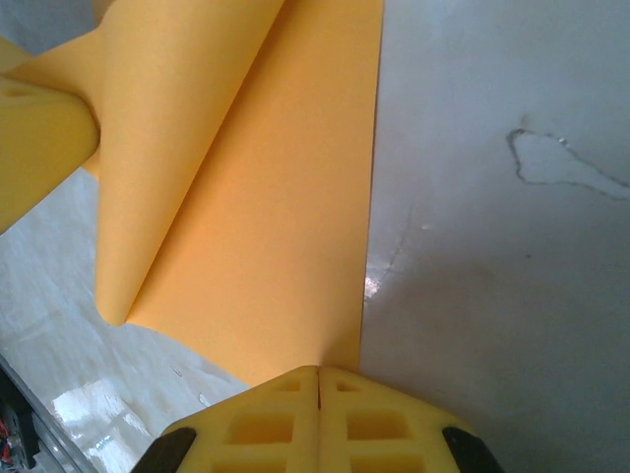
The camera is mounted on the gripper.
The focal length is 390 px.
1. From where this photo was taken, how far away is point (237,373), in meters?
about 0.115 meters
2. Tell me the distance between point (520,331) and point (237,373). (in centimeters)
about 8.1 centimeters
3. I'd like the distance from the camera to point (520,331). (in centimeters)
about 6.3 centimeters
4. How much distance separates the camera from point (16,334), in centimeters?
about 28.3 centimeters
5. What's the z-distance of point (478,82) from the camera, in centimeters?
about 5.8 centimeters
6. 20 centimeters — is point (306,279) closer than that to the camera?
yes
